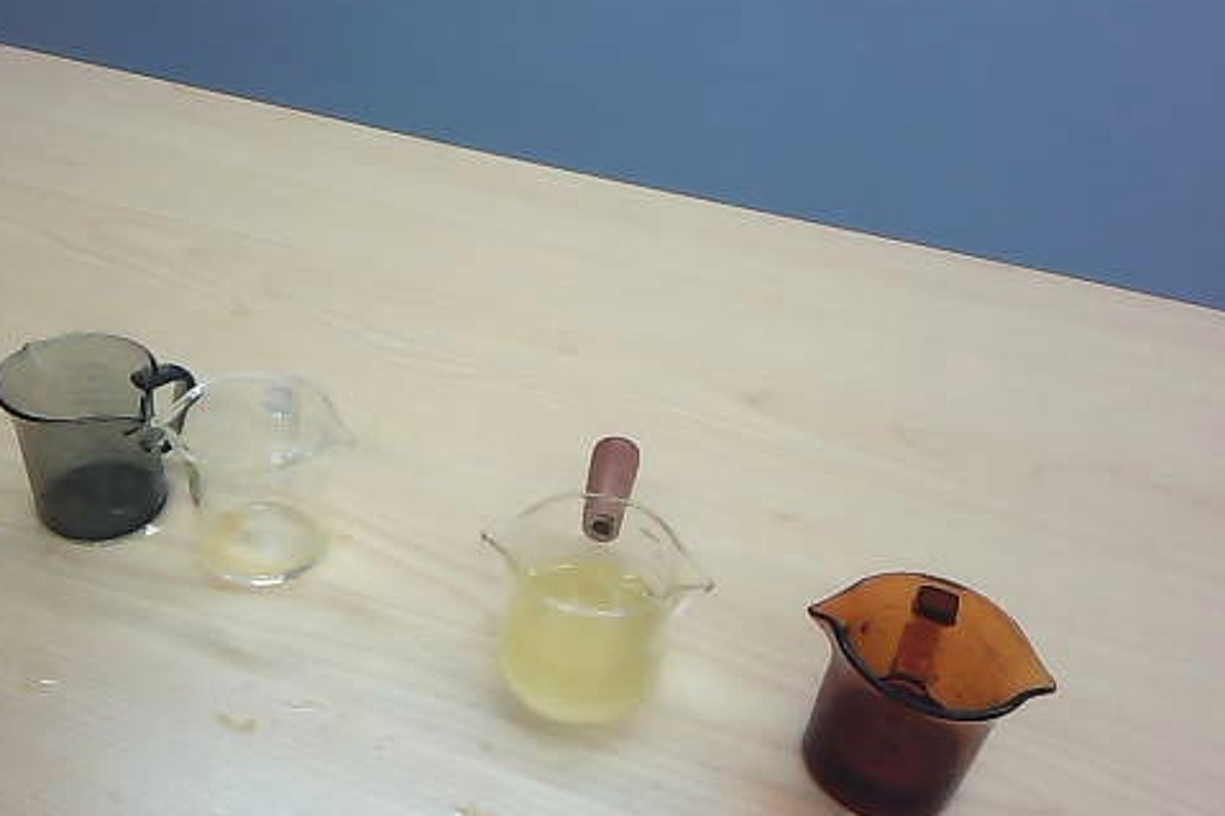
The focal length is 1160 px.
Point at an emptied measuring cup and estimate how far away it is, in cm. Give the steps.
Pixel: (929, 661)
Edge pixels: (813, 775), (980, 596)
Size in pixels = √((980 - 813)² + (775 - 596)²) = 245 px
Actual size ≈ 7.9 cm
Depth = focal length × actual size / size in pixels = 1160 × 7.9 / 245 = 37.4 cm
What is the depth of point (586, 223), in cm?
67.9
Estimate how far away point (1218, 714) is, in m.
0.422
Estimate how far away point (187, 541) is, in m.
0.460
